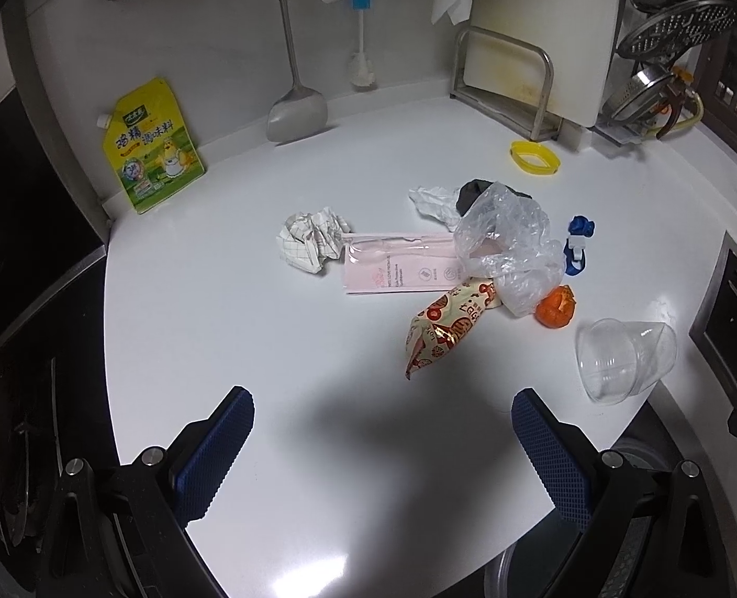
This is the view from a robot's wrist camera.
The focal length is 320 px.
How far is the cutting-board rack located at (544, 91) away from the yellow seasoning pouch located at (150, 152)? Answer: 58.6 cm
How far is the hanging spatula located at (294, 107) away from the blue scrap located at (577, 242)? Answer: 40.0 cm
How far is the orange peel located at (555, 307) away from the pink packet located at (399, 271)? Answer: 14.3 cm
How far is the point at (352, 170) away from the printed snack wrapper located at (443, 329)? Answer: 26.3 cm
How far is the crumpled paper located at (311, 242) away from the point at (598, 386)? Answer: 28.7 cm
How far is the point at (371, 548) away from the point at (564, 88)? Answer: 58.5 cm
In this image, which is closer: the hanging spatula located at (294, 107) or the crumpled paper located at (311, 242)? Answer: the crumpled paper
